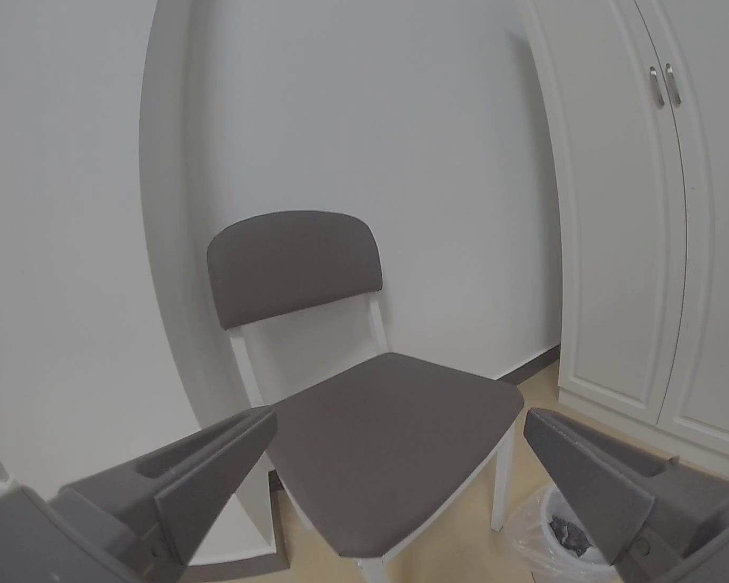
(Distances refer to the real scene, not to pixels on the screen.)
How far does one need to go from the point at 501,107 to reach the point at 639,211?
0.660m

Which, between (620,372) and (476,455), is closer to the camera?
(476,455)

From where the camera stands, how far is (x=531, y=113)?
0.904 metres

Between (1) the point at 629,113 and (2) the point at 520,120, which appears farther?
(2) the point at 520,120

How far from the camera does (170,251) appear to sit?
0.454m

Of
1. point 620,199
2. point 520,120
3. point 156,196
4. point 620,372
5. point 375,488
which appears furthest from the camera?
point 520,120

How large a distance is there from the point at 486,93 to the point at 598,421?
1.303 m

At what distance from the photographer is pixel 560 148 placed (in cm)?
66.9

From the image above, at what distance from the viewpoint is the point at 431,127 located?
77.1 centimetres

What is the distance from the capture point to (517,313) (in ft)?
3.347

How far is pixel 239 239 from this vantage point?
19.40 inches

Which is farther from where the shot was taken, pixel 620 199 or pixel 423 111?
pixel 423 111

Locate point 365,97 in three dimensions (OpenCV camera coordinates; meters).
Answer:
(-0.012, -0.563, 0.688)

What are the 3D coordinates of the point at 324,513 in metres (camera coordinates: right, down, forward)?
(-0.053, 0.257, 0.267)

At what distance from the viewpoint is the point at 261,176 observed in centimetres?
64.4

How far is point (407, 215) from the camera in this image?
0.792 meters

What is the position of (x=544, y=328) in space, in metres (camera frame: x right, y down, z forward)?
(0.834, 0.184, 1.106)

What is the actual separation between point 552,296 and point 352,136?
109.4cm

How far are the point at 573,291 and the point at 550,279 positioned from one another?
1.176ft

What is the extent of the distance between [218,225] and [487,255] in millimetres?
853

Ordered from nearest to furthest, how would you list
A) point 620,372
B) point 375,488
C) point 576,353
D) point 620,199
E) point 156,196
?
point 375,488
point 156,196
point 620,199
point 620,372
point 576,353

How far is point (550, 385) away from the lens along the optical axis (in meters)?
1.015

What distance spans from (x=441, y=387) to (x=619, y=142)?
797 mm
